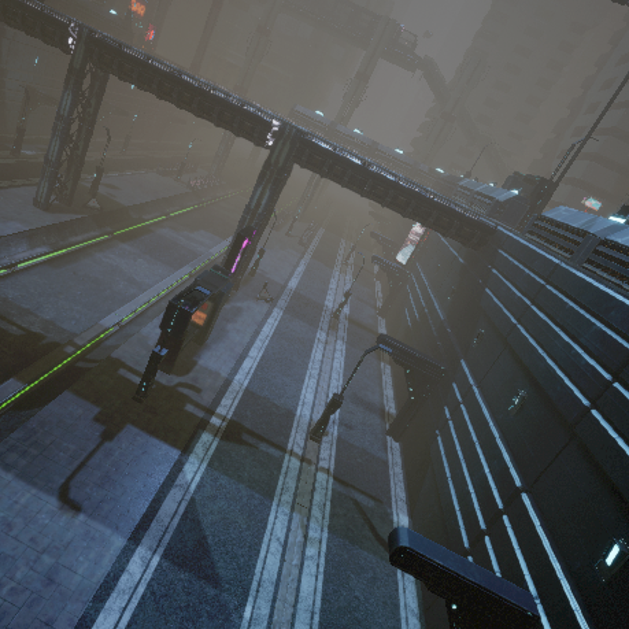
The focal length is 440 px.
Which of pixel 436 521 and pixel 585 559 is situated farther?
pixel 436 521

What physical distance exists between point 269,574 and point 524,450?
8.89m

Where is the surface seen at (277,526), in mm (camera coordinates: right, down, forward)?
(-1391, 7300, 16173)

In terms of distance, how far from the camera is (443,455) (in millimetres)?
19371

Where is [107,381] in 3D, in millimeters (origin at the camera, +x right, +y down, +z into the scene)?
(-8602, 2692, 17814)

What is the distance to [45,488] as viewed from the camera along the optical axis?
42.8 feet

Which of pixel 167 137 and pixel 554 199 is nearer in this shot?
pixel 554 199

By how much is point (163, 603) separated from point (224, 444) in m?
6.38

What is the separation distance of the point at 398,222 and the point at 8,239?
47586mm

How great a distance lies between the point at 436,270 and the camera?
32768 mm

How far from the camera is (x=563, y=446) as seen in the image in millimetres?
13481

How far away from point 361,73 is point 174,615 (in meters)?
67.3

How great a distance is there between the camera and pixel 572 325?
49.4ft

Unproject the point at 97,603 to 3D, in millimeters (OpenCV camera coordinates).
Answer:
(-5516, 7202, 11458)

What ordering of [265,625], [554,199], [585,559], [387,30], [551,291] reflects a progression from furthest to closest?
[387,30] → [554,199] → [551,291] → [265,625] → [585,559]

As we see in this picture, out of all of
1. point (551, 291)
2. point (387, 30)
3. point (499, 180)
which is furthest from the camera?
point (499, 180)

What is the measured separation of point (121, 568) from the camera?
1241cm

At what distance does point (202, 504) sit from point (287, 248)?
3419 centimetres

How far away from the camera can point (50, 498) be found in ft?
42.3

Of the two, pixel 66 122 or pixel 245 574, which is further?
pixel 66 122

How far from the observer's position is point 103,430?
1574cm

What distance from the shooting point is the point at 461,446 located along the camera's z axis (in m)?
18.7

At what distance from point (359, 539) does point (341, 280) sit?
30.6 m
